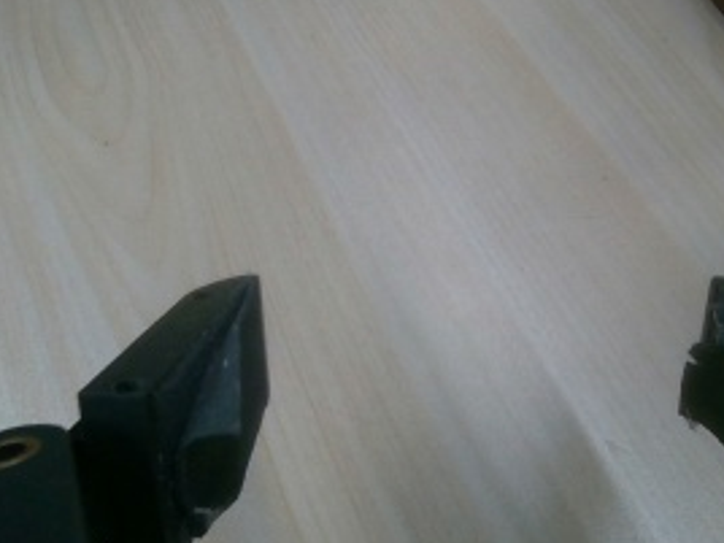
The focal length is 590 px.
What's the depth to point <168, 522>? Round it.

It's roughly 3 inches from the lens.

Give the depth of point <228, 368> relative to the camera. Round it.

Close to 3 inches.

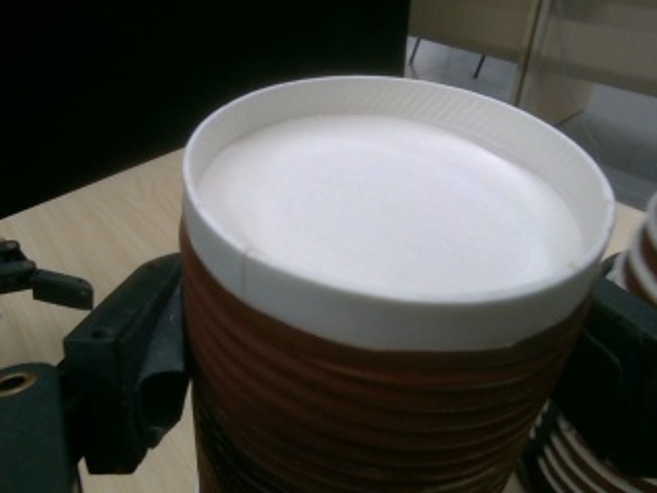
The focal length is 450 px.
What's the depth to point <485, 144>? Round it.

It's roughly 4 inches from the lens.

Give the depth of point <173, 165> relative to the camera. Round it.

Close to 22 inches.

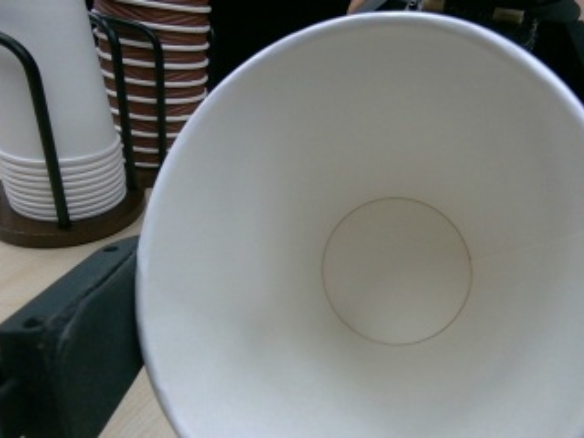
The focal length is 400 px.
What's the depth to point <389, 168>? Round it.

It's roughly 4 inches from the lens.

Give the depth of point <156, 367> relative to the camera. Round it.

Close to 3 inches.

